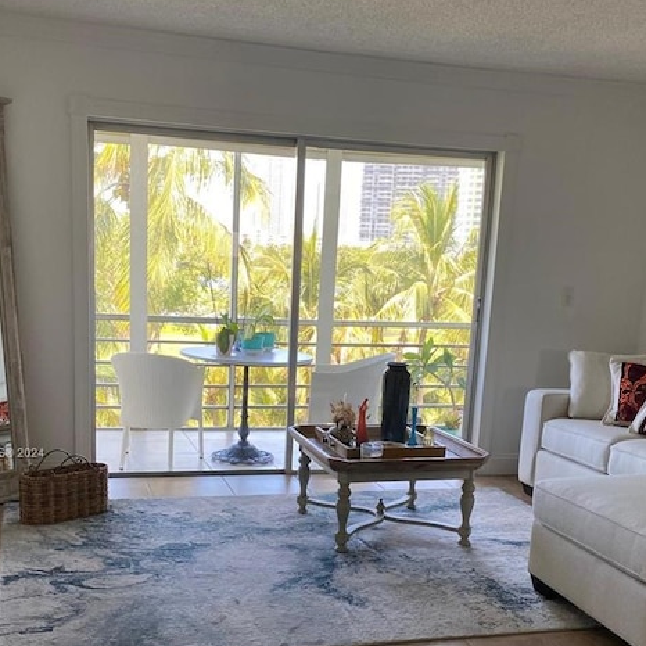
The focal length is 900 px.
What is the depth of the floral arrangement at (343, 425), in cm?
413.7
